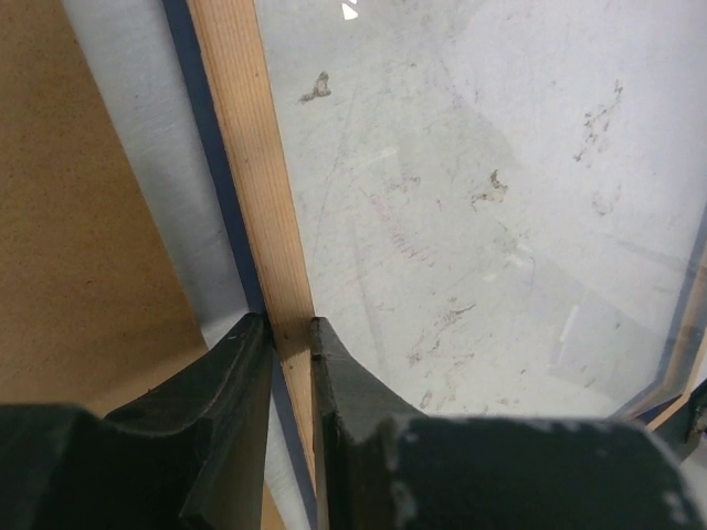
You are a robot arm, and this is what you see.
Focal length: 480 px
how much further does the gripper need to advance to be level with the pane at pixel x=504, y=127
8.4cm
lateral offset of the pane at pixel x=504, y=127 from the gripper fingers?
Right by 8.4cm
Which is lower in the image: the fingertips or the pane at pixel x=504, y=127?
The fingertips
